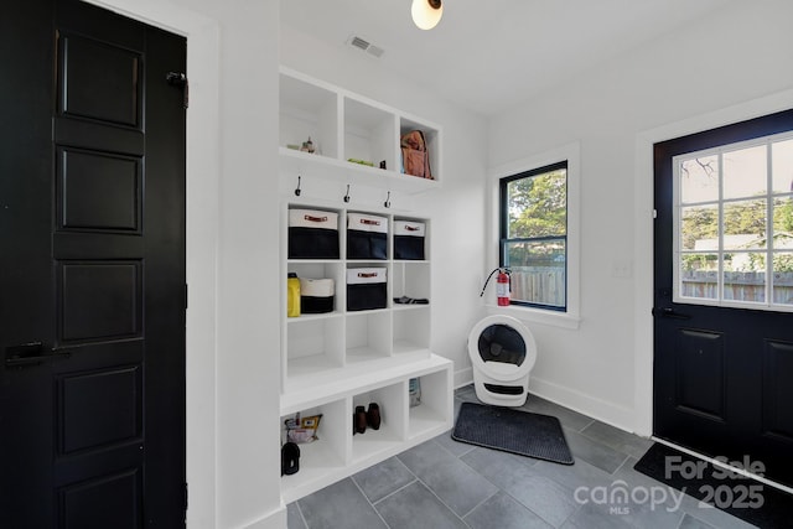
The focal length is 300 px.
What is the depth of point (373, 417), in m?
2.088
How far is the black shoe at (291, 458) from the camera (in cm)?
167.3
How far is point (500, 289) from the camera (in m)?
2.965
